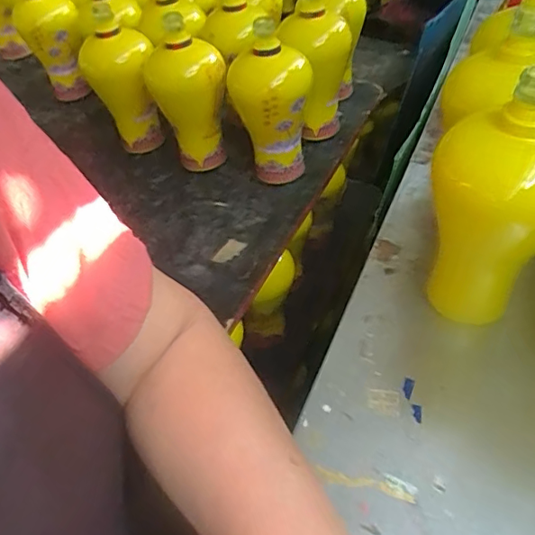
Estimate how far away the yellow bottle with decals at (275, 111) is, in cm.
70.3
